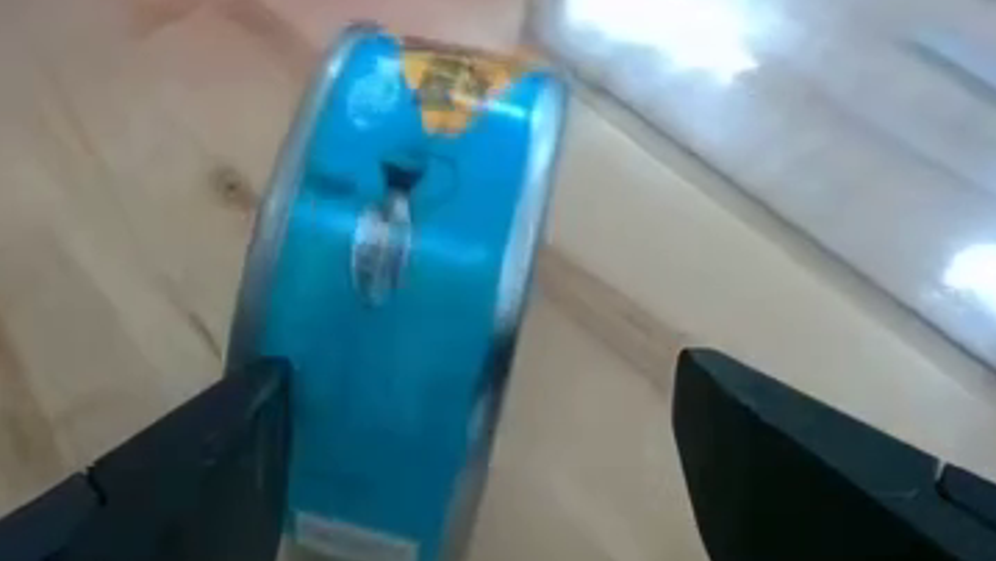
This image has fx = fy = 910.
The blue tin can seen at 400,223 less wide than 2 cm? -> No
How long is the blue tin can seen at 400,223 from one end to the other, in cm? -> About 6.9 cm
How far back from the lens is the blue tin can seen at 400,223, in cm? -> About 10.8 cm
